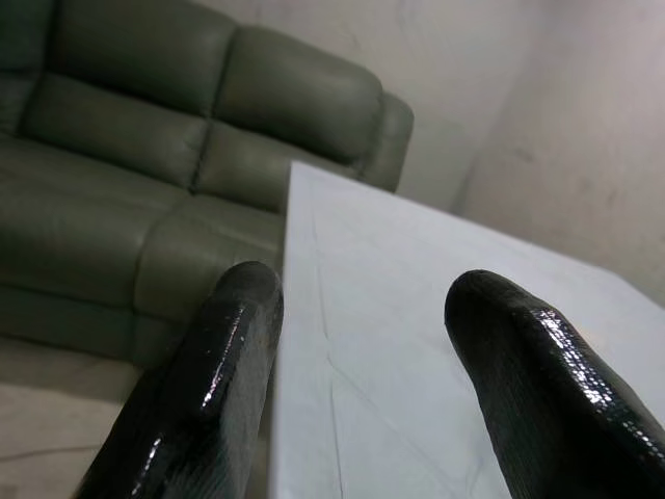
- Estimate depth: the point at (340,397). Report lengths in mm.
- It's 244 mm away.
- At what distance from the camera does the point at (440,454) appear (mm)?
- It's 229 mm away.
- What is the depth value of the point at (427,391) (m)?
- Roughly 0.280 m.
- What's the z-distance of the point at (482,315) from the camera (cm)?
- Somewhere near 8.6 cm.
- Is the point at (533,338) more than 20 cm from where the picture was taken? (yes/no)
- no
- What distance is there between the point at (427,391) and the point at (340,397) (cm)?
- My estimate is 6.9 cm.
